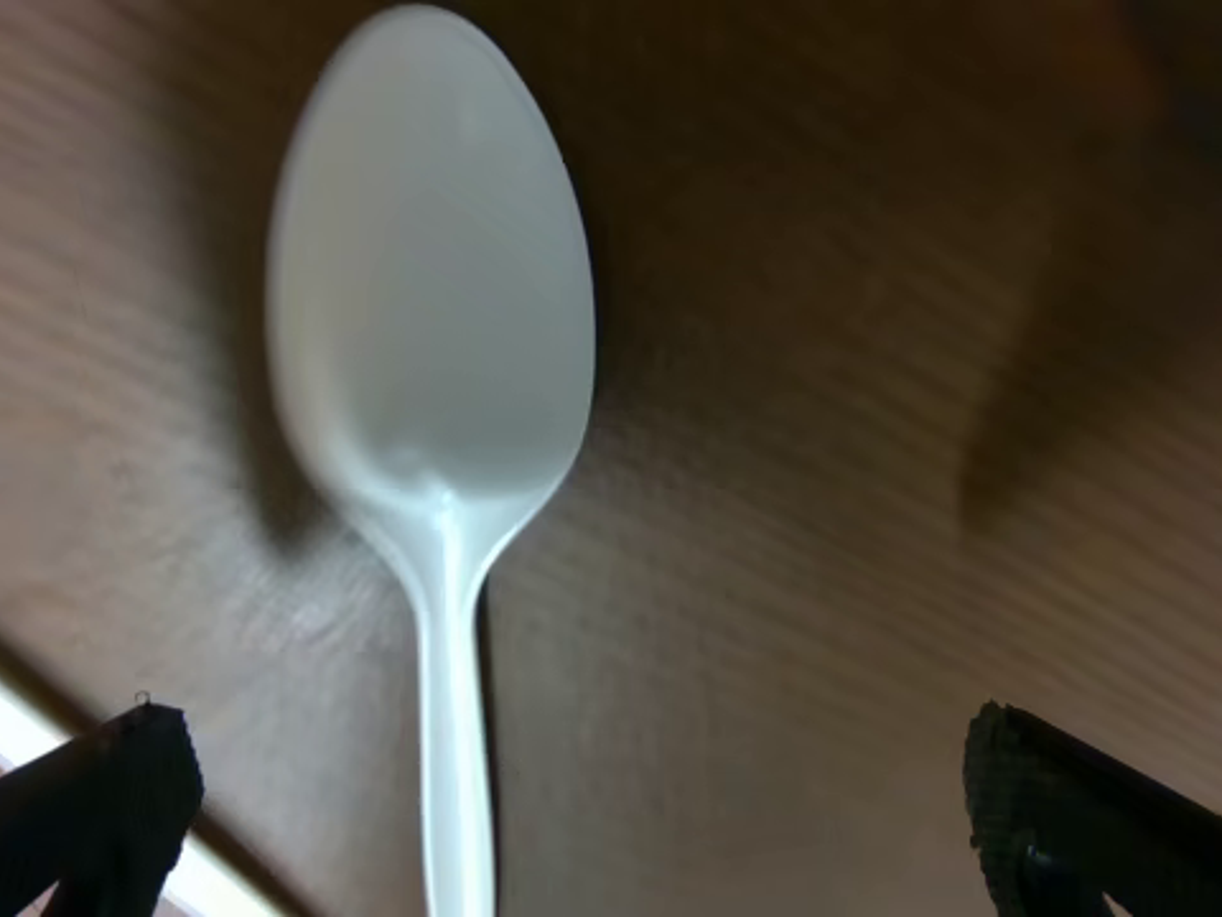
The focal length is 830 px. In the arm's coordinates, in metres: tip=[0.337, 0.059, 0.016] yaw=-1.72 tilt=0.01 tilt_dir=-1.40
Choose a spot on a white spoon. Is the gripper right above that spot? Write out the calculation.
White spoon: pixel (428, 268)
Where the gripper would land: (560, 603)
Offset right in the image ≈ -0.015 m
Offset up in the image ≈ 0.049 m
Image right, in the arm's axes = (cos(yaw), sin(yaw)) = (cos(-1.72), sin(-1.72)) = (-0.149, -0.989)
Image up, in the arm's axes = (-sin(yaw), cos(yaw)) = (0.989, -0.149)
Move = offset right × image right + offset up × image up = -0.015 × (-0.149, -0.989) + 0.049 × (0.989, -0.149) = (0.051, 0.008) m
Target = tip + move = (0.337, 0.059) + (0.051, 0.008) = (0.388, 0.067) m
Length of the move = √(0.051² + 0.008²) = 0.052 m
Lined up (within 0.02 m)? 0.052 ≥ 0.02, so no
